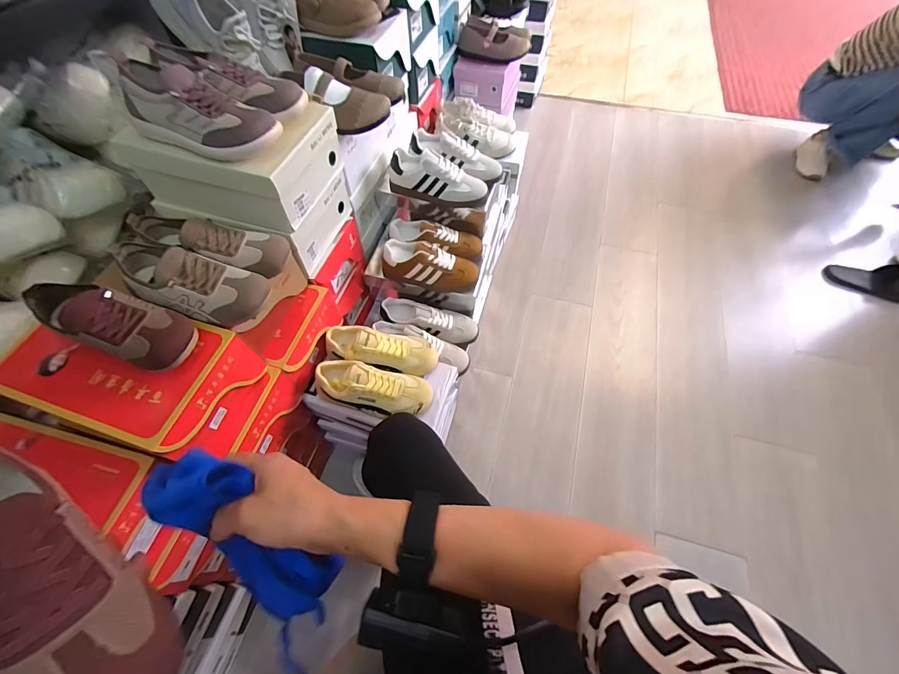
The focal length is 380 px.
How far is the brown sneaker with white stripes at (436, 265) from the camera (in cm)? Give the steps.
Edges: (381, 255), (478, 277)
True size across the line of sight ≈ 22.6 cm
Size in the image = √((478 - 381)² + (277 - 255)²) = 99 px
Depth = focal length · true size / size in the image = 380 · 22.6 / 99 = 86.7 cm
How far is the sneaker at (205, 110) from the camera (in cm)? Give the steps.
Edges: (119, 80), (281, 134)
True size across the line of sight ≈ 24.9 cm
Size in the image = √((281 - 119)² + (134 - 80)²) = 171 px
Depth = focal length · true size / size in the image = 380 · 24.9 / 171 = 55.3 cm
